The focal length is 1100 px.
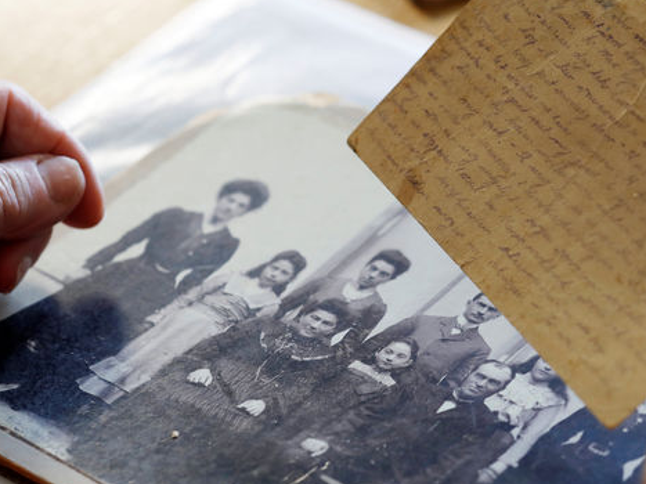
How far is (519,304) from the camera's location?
1.50 feet

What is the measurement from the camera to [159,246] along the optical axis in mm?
653

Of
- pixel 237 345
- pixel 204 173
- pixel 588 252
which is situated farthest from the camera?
pixel 204 173

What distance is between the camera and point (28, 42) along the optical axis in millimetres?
833

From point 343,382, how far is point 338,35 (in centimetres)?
32

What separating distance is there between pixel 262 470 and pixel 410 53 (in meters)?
0.35

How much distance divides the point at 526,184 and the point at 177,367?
22 cm

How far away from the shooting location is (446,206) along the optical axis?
0.48 metres

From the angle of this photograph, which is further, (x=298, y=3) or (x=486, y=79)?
(x=298, y=3)

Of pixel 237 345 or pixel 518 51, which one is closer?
pixel 518 51

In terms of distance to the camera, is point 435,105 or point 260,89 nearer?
point 435,105

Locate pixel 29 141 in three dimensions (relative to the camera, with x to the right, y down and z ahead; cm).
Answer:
(-17, -6, 65)

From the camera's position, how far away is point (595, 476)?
1.64ft

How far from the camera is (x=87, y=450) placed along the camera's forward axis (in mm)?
541

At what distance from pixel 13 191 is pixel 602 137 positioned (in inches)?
12.6

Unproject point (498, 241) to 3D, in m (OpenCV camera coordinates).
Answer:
(0.08, 0.00, 0.47)

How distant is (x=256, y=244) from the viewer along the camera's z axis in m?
0.64

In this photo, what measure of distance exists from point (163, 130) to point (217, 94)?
47mm

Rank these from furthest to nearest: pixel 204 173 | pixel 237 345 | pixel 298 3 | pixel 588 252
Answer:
pixel 298 3
pixel 204 173
pixel 237 345
pixel 588 252

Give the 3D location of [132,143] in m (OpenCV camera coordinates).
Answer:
(-0.12, -0.06, 0.73)

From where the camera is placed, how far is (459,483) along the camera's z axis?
19.7 inches

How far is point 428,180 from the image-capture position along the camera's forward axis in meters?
0.48

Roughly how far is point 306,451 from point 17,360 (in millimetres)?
172
